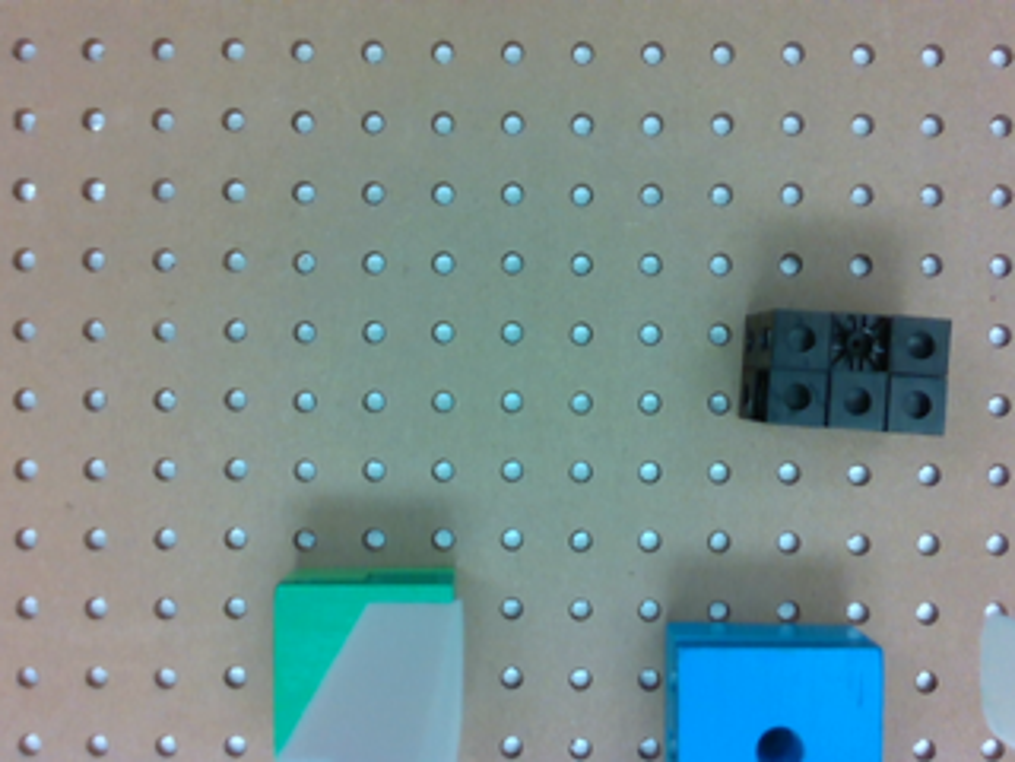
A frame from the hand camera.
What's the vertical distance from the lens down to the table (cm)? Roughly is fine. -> 36 cm.
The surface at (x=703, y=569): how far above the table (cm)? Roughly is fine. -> 0 cm.
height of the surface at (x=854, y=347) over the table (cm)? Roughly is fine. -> 3 cm.
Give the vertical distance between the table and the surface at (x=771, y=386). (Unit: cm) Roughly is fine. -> 4 cm.
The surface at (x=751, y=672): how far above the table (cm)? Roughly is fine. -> 3 cm.
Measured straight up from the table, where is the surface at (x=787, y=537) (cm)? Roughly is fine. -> 0 cm.
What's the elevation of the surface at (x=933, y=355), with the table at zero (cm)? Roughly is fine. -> 4 cm.
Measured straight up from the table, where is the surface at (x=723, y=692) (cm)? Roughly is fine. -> 3 cm.
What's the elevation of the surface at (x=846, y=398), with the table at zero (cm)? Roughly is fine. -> 4 cm.
